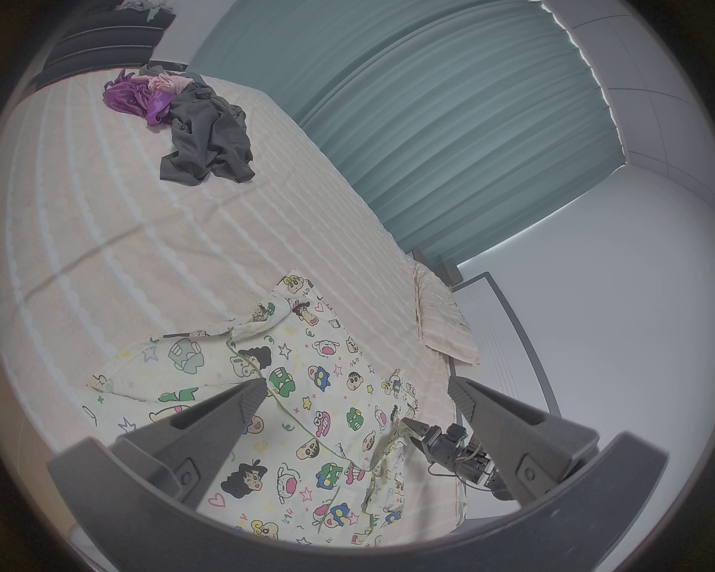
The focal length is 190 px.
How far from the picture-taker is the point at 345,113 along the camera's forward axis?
1096 mm

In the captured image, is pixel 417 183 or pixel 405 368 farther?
pixel 417 183

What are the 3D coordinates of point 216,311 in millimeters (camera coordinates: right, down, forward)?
(-211, 39, 253)

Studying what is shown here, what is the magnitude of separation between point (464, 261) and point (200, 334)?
1857mm

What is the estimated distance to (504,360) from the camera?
2.559ft

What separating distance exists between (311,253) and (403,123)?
1.279 m

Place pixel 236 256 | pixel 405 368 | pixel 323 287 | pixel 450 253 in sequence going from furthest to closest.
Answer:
pixel 450 253 > pixel 405 368 > pixel 323 287 > pixel 236 256

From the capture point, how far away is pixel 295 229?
49.6 cm

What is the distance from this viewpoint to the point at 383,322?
632 mm

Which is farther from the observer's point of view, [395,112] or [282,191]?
[395,112]

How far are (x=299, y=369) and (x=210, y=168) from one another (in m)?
0.467

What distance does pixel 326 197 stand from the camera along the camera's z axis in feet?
2.502

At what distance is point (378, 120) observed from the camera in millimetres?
1099

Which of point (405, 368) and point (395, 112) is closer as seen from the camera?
point (405, 368)

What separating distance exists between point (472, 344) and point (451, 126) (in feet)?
4.682

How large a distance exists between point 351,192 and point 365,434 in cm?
112.3

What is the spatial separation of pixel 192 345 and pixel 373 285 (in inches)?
22.69

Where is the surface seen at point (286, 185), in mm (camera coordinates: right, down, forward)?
(-227, -324, 560)

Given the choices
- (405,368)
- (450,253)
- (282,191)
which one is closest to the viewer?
(282,191)

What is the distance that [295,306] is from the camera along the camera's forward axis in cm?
37.9

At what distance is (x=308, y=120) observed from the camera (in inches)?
44.66

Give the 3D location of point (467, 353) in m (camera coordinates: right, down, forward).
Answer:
(0.569, 0.349, 0.874)

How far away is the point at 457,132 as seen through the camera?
1036 mm
